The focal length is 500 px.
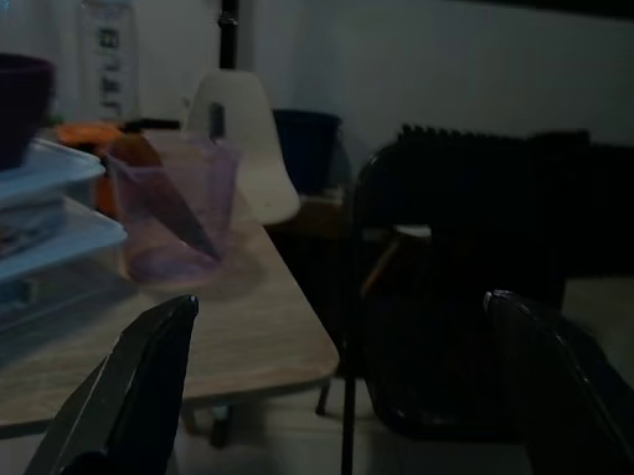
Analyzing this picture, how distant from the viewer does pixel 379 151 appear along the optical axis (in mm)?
939

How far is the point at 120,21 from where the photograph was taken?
589mm

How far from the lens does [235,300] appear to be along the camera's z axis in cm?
38.9

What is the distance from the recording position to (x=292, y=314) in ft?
1.24

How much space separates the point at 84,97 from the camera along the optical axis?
58.3cm

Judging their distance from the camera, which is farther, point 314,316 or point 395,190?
point 395,190

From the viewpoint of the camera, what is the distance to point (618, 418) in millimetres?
71

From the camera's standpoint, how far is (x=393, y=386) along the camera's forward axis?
2.634ft

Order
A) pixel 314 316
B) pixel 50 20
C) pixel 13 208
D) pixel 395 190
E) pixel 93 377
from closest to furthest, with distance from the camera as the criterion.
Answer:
pixel 93 377 → pixel 13 208 → pixel 314 316 → pixel 50 20 → pixel 395 190

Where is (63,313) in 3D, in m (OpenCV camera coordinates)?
(-0.176, 0.053, 0.348)

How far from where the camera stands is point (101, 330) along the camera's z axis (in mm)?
335

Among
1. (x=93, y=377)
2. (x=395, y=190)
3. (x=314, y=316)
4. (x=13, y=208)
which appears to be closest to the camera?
(x=93, y=377)

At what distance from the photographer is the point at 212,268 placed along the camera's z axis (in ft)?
1.36

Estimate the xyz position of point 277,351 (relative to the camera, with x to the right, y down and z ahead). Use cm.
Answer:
(-2.6, 7.4, 33.4)

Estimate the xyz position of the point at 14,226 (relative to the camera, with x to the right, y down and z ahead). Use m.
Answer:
(-0.187, -0.007, 0.305)

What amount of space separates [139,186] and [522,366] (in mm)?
307

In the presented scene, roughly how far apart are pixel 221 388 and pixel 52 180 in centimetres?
17.1

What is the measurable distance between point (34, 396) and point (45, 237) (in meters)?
0.11

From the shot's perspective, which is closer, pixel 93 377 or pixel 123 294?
pixel 93 377

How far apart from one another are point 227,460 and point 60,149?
92.3 cm

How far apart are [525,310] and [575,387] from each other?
2.1cm

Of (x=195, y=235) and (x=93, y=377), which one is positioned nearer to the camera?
(x=93, y=377)

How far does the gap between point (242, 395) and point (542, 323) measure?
0.24m
